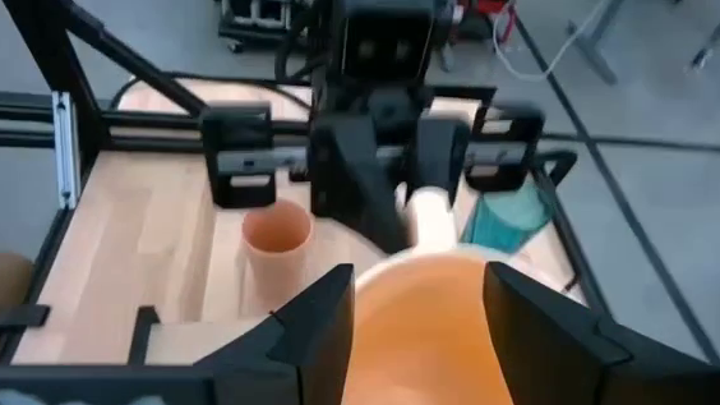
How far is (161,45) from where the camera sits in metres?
2.174

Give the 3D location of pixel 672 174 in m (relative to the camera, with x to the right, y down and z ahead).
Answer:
(1.687, -0.152, 2.130)

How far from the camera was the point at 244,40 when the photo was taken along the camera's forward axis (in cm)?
215.7

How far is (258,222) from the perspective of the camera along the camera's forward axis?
1.525 ft

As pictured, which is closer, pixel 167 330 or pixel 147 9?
pixel 167 330

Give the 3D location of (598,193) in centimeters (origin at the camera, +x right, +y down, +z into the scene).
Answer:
(117.2, -4.4, 196.3)

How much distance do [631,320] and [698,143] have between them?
1469mm

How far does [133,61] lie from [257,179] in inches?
16.25

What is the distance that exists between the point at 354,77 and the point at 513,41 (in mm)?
2924

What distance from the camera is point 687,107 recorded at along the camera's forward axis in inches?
100.83

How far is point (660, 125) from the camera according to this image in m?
2.398

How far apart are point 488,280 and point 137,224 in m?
0.579

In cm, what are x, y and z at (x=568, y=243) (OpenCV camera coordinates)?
(33.0, 6.5, 63.3)

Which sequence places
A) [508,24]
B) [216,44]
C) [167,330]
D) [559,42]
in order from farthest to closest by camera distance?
[559,42]
[508,24]
[216,44]
[167,330]

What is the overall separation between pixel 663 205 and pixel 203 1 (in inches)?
108.88

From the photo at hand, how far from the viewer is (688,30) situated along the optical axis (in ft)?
10.830

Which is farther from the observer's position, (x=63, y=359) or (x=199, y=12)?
(x=199, y=12)

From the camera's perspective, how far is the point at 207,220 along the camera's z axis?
0.591 metres

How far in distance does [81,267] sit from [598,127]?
2529 mm

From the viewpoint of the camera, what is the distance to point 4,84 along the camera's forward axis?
1902mm

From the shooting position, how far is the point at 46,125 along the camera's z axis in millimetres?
646

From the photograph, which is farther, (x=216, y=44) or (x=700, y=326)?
(x=216, y=44)

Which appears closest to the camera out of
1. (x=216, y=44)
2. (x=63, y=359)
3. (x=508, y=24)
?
(x=63, y=359)
